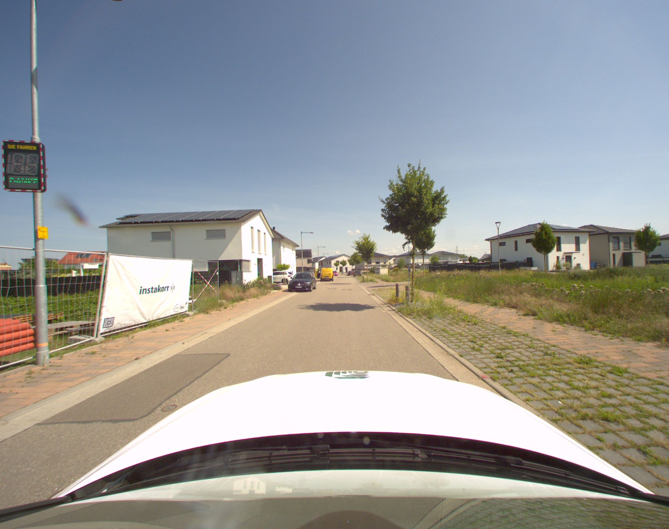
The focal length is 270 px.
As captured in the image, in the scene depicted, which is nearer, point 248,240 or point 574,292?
point 574,292

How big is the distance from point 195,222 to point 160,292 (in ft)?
53.4

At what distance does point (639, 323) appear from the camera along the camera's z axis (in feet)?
16.2

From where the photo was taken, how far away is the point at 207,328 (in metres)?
7.34

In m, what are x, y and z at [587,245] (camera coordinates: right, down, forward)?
(39.95, -2.91, 40.83)

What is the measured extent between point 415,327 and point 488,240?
166ft

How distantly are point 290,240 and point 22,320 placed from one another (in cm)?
4135

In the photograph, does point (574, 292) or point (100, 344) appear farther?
point (574, 292)

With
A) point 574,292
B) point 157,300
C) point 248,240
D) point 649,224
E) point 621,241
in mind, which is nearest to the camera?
point 157,300

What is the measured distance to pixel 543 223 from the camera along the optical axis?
27736mm

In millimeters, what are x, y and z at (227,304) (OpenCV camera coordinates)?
(-4847, 1791, 12311)

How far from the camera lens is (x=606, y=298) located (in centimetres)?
614

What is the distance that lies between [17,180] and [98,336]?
3.27m

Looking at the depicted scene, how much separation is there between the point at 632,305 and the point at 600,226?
59.1 metres

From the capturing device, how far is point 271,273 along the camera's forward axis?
30.4 meters

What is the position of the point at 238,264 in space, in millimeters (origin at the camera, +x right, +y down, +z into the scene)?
(-8733, -18, 24699)

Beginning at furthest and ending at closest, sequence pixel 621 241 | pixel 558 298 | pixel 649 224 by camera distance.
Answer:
pixel 621 241
pixel 649 224
pixel 558 298

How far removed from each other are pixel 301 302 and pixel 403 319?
21.0 ft

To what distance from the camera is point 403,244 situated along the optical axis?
36.0 ft

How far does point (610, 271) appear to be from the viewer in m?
22.8

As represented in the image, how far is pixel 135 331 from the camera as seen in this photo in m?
7.00

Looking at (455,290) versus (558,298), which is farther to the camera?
(455,290)

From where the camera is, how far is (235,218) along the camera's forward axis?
22487mm
